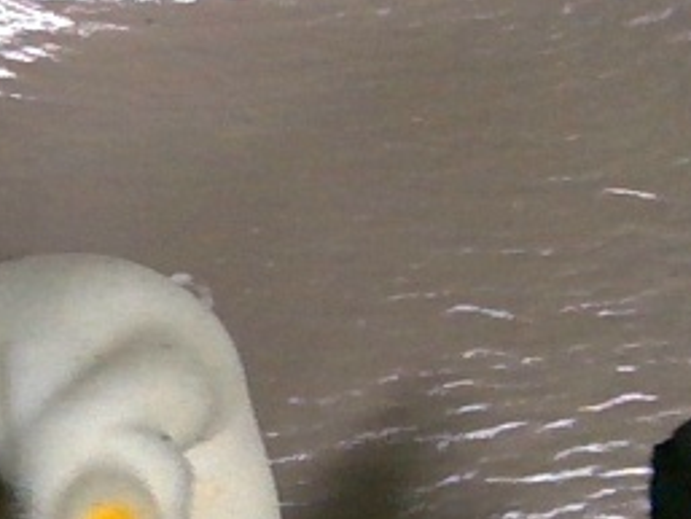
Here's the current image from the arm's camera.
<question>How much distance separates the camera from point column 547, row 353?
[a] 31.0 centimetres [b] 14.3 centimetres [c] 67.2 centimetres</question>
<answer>b</answer>
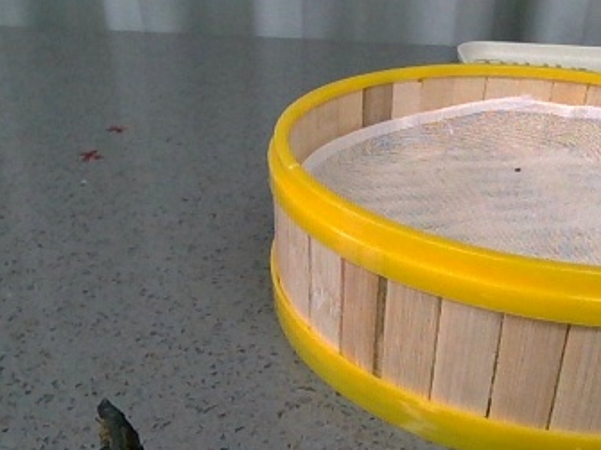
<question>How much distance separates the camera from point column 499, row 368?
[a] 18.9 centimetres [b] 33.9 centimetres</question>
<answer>a</answer>
